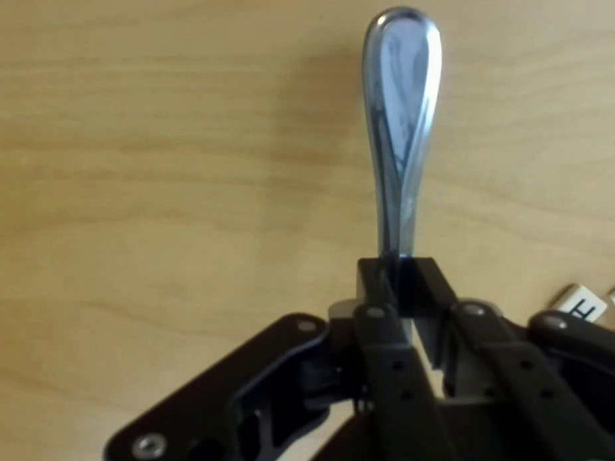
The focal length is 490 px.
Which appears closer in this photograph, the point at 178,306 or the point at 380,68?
the point at 380,68

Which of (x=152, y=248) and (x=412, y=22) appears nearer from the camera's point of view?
(x=412, y=22)

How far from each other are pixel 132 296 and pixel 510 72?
0.562ft

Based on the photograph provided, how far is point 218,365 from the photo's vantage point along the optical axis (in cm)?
10.6

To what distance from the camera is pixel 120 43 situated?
16.8cm

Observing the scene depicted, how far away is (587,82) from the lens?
18.2 centimetres

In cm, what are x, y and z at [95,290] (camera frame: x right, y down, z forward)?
(-8.6, 2.4, 20.0)

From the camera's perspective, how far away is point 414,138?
15.6 cm

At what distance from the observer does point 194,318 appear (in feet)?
0.681

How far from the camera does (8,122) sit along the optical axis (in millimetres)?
175

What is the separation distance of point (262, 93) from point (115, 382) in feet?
0.463

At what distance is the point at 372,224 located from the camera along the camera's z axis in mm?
197

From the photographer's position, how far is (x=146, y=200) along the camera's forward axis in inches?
7.39

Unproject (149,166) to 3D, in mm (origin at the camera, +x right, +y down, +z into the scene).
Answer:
(-59, -24, 183)

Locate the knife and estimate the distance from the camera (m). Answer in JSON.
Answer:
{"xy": [402, 82], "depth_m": 0.151}

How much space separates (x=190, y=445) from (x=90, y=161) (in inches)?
5.14

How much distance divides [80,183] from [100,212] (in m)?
0.013

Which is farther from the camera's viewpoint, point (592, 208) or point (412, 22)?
point (592, 208)
